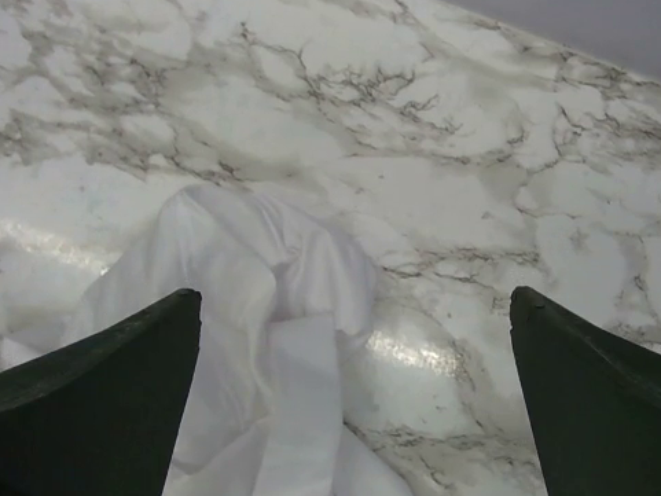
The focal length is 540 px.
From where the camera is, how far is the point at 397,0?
453 mm

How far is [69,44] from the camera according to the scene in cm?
44.0

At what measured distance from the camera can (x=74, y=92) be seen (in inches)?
17.07

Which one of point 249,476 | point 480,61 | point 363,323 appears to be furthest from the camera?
point 480,61

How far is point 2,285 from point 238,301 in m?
0.186

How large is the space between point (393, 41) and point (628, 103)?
21.1 centimetres

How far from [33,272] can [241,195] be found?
0.167m

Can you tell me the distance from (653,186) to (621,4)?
0.150 meters

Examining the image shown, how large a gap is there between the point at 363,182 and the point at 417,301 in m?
0.103

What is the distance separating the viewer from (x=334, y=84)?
0.440m

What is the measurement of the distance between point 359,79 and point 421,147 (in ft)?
0.253

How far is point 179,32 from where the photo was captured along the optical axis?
0.443 metres

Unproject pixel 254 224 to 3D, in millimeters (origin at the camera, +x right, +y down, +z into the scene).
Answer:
(-50, -16, 368)

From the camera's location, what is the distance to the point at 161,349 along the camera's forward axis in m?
0.127

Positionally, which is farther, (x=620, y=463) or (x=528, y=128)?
(x=528, y=128)

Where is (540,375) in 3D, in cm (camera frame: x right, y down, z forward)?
(4.7, 2.9, 11.9)

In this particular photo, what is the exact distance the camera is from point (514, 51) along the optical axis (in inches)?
17.65

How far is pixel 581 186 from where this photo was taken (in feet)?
1.412

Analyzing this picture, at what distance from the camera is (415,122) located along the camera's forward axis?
1.431 feet

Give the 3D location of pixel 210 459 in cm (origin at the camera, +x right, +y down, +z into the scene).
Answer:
(-6.8, 12.1, 31.9)

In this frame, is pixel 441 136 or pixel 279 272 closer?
pixel 279 272

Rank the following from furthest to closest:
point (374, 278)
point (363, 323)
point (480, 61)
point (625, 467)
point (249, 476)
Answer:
point (480, 61) > point (374, 278) > point (363, 323) > point (249, 476) > point (625, 467)
